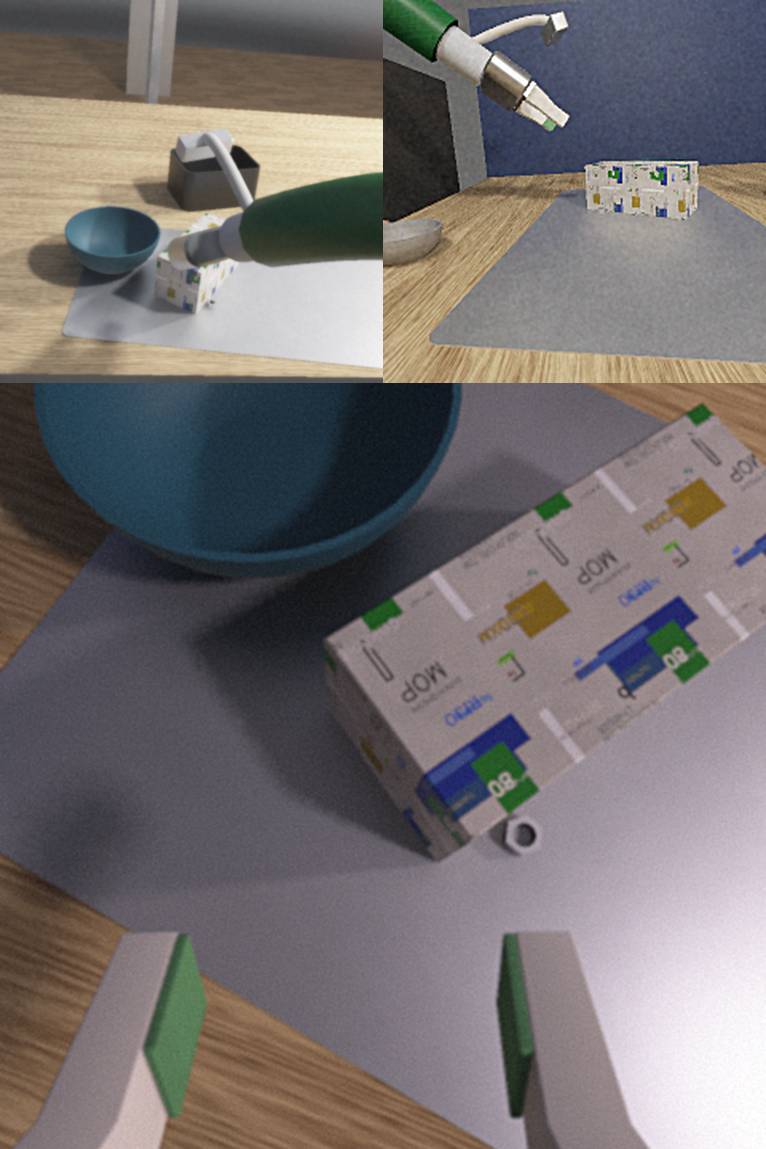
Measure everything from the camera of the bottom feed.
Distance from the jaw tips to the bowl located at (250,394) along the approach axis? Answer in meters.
Roughly 0.259 m ahead of the tips.
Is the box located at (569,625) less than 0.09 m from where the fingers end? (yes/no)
no
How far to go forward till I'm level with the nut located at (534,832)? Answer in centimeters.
Around 11.7 cm to go.
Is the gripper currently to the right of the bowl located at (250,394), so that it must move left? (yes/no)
yes
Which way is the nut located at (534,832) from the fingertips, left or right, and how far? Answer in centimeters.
Roughly 5.8 cm right for the nut located at (534,832).
